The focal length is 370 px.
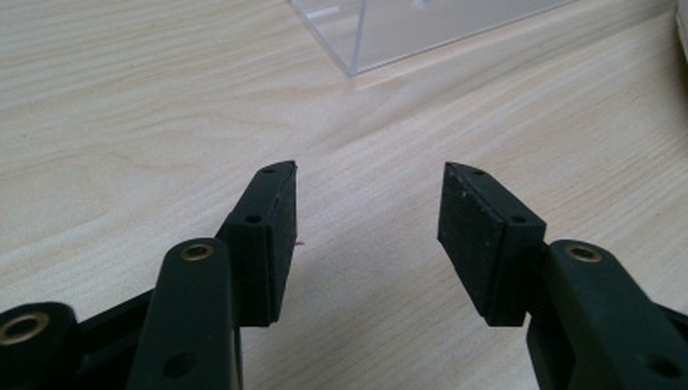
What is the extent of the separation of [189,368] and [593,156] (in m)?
0.178

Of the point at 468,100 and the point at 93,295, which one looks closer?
the point at 93,295

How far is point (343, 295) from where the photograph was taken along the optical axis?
120mm

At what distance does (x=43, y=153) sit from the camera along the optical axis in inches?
5.31

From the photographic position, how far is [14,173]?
5.10 inches

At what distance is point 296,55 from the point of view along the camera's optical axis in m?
0.175

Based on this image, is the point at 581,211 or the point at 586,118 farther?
the point at 586,118

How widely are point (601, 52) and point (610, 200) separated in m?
0.101

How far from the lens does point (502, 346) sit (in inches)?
4.61

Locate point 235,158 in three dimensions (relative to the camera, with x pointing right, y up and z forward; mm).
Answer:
(-42, 14, 142)

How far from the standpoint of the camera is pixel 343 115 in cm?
15.9

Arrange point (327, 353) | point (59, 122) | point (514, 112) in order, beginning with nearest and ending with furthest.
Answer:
point (327, 353) → point (59, 122) → point (514, 112)

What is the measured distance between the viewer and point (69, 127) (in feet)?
0.464

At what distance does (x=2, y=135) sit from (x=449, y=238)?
16.2 cm

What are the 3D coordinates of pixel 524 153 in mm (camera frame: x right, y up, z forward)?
(78, 18, 159)

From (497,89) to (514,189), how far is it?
56mm

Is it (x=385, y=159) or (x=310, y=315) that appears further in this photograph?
(x=385, y=159)

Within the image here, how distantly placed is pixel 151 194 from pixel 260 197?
6.7 centimetres

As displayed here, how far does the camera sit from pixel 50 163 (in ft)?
0.436

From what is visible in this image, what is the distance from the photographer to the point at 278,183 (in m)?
0.091

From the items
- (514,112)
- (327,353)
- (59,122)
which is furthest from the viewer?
(514,112)

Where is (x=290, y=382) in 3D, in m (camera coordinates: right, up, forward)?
(-0.015, -0.054, 0.106)

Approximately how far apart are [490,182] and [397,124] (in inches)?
2.90
